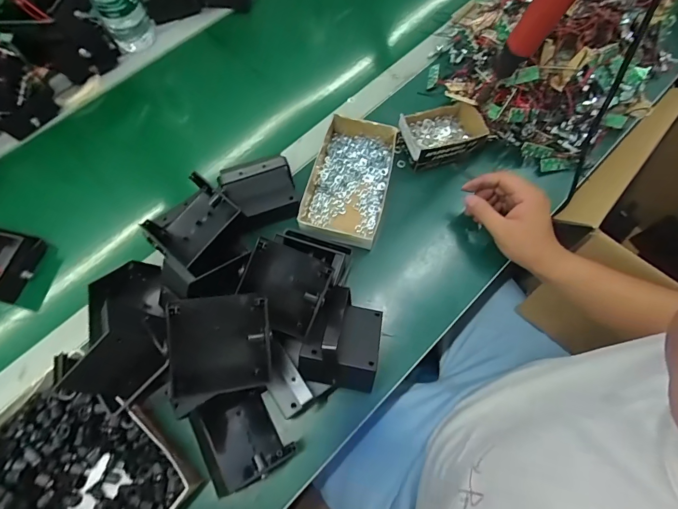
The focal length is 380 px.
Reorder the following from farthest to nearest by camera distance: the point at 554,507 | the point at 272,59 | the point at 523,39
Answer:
1. the point at 272,59
2. the point at 523,39
3. the point at 554,507

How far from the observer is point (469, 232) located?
1.722 feet

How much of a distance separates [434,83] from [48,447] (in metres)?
0.678

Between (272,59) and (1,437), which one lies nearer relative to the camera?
(1,437)

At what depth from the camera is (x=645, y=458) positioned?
0.603ft

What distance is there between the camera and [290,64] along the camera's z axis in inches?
42.12

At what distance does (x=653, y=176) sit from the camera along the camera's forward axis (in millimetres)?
746

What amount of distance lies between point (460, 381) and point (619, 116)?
1.427 ft

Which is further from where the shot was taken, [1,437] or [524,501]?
[1,437]

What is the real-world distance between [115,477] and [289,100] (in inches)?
43.62

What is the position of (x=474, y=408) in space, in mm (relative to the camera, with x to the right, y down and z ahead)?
(155, 176, 440)

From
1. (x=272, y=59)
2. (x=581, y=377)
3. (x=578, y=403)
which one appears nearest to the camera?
(x=578, y=403)

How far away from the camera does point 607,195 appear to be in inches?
30.00

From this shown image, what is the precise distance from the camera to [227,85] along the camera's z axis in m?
1.095

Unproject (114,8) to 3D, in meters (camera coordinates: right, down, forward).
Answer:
(-0.336, -0.367, 0.574)

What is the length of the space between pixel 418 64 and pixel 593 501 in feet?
2.022

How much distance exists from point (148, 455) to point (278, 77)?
101.9 centimetres

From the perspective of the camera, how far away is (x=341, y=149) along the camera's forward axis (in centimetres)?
55.6

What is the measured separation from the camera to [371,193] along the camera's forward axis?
53.8cm

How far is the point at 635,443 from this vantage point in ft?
0.644

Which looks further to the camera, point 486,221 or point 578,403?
point 486,221

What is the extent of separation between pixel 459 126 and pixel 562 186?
17.0 centimetres

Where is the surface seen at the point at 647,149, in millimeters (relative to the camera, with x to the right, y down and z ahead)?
(555, -188, 692)
